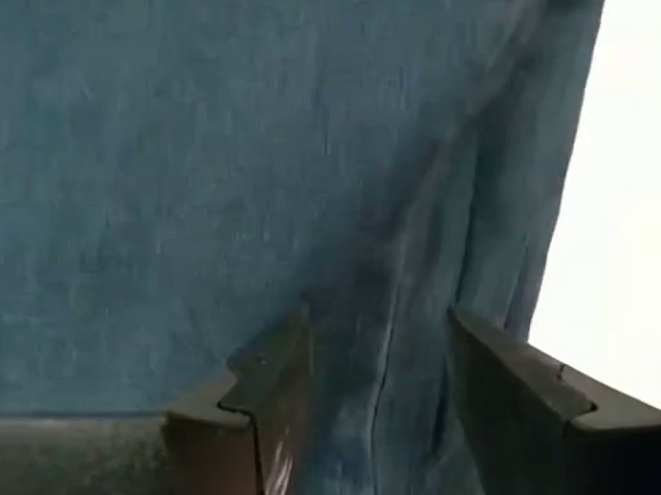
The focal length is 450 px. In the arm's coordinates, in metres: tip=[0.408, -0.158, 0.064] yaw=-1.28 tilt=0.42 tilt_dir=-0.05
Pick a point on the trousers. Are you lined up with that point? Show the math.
Trousers: pixel (376, 324)
Going straight down, the gripper lands at: (358, 316)
Gap right in the image ≈ 0.005 m
Gap up in the image ≈ -0.001 m
Image right, in the arm's axes = (cos(yaw), sin(yaw)) = (cos(-1.28), sin(-1.28)) = (0.287, -0.958)
Image up, in the arm's axes = (-sin(yaw), cos(yaw)) = (0.958, 0.287)
Move = gap right * image right + gap up * image up = 0.005 * (0.287, -0.958) + (-0.001) * (0.958, 0.287) = (0.000, -0.005) m
Goal = tip + move = (0.408, -0.158) + (0.000, -0.005) = (0.408, -0.163) m
Distance to move = sqrt(0.000^2 + (-0.005)^2) = 0.005 m
Lined up (within 0.02 m)? 0.005 < 0.02, so yes
